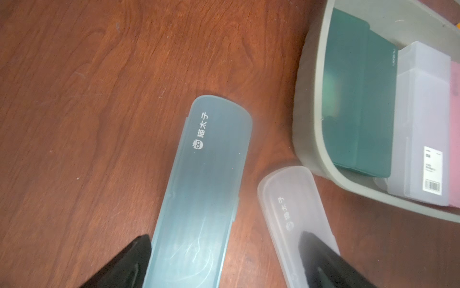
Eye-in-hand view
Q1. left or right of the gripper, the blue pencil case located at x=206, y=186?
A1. left

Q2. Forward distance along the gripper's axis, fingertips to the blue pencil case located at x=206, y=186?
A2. approx. 3.0 in

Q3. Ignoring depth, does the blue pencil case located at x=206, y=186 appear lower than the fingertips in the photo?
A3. no

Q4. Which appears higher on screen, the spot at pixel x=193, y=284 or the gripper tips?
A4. the gripper tips

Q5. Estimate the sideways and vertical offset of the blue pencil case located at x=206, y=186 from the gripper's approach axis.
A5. left: 0.8 in, then down: 1.0 in

